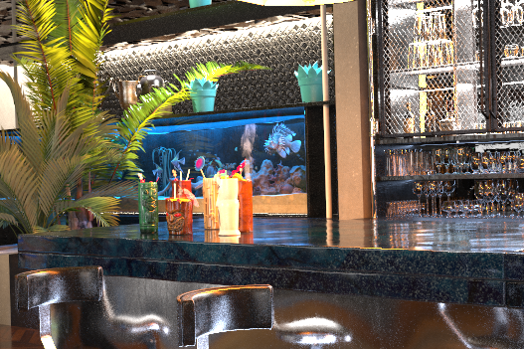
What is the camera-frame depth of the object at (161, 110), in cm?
755.9
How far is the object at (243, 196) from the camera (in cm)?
334.9
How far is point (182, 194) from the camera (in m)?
3.51
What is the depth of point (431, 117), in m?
5.81
